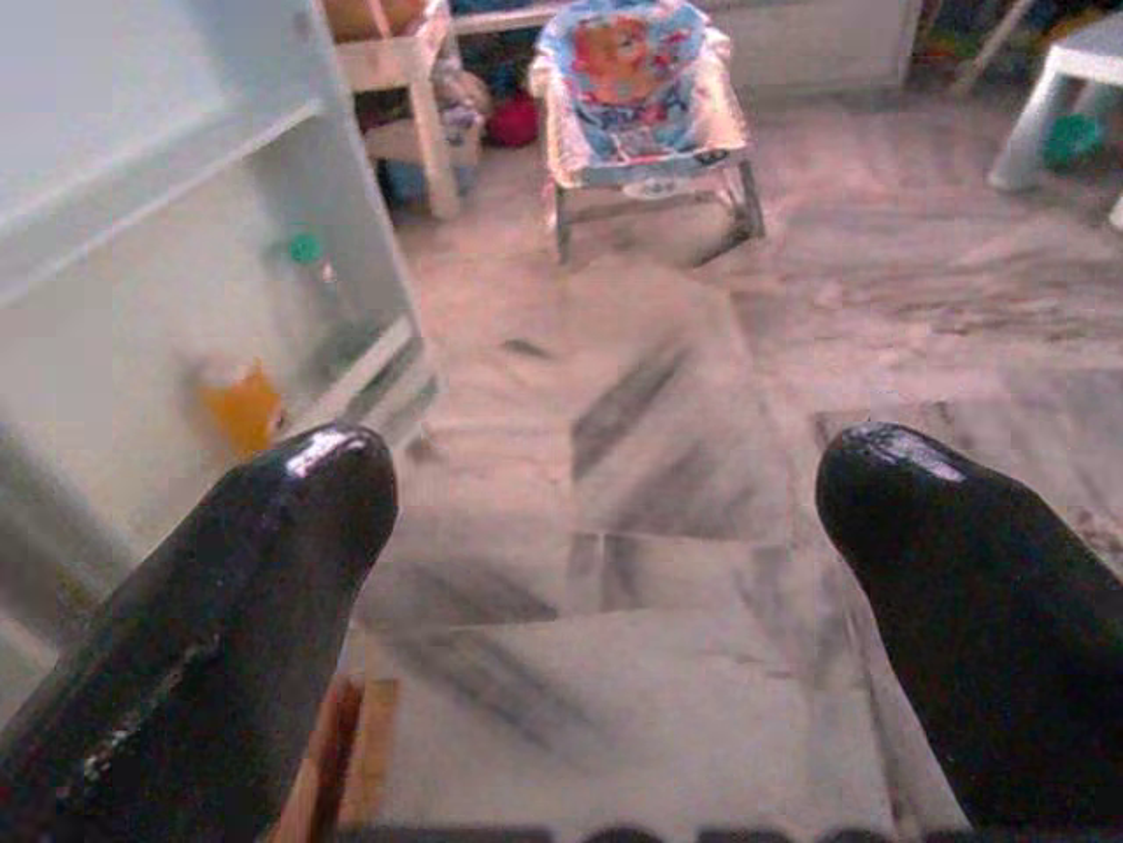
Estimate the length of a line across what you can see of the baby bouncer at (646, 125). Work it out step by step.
Real size: about 38.7 cm
Opposite edges: (547, 142), (741, 110)
Apparent size = sqrt((741 - 547)^2 + (142 - 110)^2) = 197 px
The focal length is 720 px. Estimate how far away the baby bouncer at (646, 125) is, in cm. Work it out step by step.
Distance = focal length * real size / apparent size = 720 * 38.7 / 197 = 141.4 cm
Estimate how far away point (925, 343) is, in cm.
121.5
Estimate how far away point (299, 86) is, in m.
0.560
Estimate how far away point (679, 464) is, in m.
1.077
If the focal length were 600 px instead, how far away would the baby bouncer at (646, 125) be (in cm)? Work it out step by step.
Distance = focal length * real size / apparent size = 600 * 38.7 / 197 = 117.9 cm
